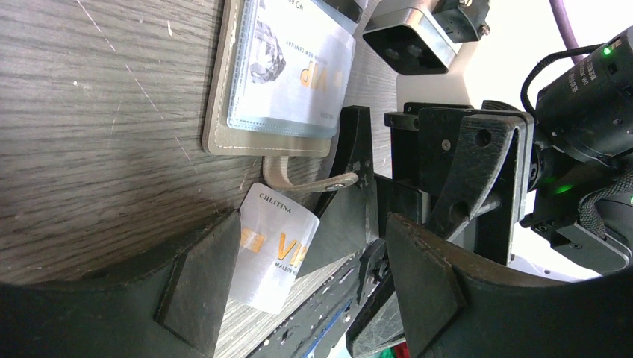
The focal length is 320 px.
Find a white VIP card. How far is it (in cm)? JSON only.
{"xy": [280, 224], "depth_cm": 15.7}
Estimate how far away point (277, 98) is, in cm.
13.9
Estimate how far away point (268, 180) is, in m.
0.160
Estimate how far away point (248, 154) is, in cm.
14.3
